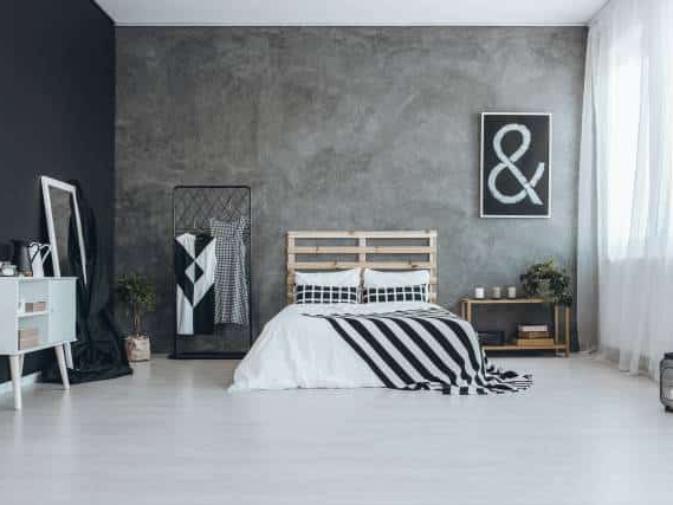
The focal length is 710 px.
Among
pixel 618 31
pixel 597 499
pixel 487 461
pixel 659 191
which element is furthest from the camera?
pixel 618 31

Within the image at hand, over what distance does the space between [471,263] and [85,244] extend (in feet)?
12.2

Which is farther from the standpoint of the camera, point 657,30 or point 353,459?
point 657,30

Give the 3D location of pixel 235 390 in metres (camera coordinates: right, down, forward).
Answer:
(-0.72, 0.99, 5.13)

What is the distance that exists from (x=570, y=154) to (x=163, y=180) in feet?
13.8

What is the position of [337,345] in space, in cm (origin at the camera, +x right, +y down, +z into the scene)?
(1, 70, 531)

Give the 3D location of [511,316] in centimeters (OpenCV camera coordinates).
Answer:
(181, 66, 732)

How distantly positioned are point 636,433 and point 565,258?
12.4ft

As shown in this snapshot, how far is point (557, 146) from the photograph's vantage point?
7.31 m

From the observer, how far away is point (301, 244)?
737 centimetres

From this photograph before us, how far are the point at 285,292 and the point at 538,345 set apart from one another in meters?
2.59

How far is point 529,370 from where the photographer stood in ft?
19.8

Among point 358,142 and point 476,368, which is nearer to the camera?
point 476,368

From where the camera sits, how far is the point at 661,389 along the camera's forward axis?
426 cm

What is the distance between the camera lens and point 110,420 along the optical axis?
417 centimetres

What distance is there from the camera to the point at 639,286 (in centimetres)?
573

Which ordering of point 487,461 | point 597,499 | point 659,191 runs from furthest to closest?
1. point 659,191
2. point 487,461
3. point 597,499

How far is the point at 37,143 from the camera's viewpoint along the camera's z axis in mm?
5630

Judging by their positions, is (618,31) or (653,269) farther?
(618,31)

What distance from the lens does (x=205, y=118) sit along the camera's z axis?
740cm

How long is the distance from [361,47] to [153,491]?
556 centimetres

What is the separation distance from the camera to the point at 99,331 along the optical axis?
602cm

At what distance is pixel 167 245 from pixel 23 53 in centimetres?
256
